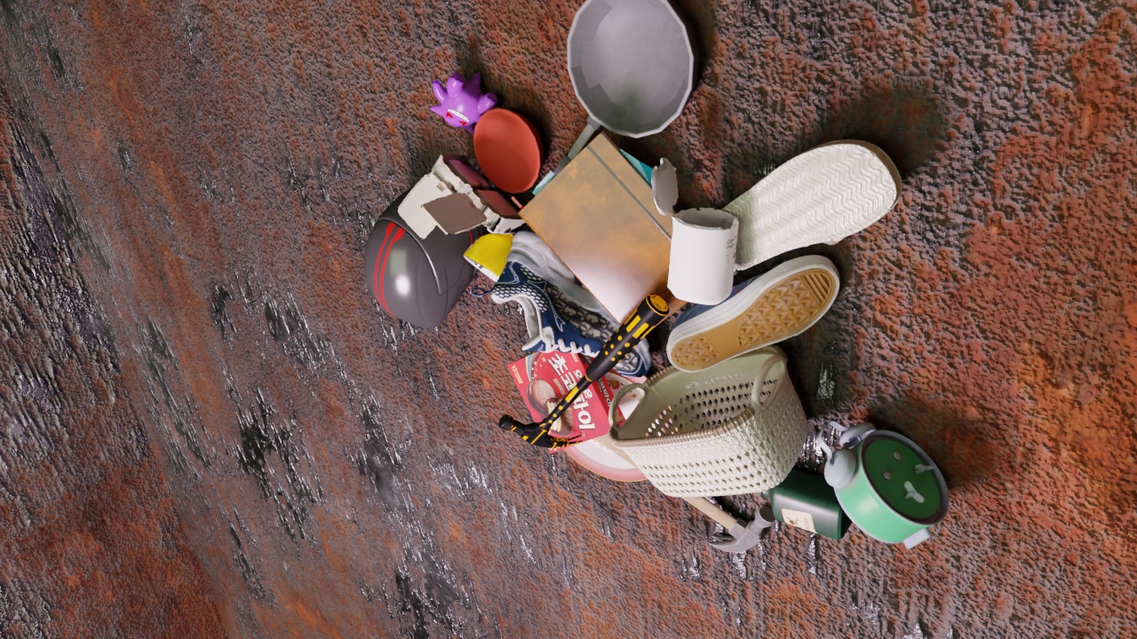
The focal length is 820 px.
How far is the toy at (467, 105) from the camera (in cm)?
116.6
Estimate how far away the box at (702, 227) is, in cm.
96.3
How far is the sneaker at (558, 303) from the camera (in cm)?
113.5
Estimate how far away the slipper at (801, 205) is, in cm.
92.6
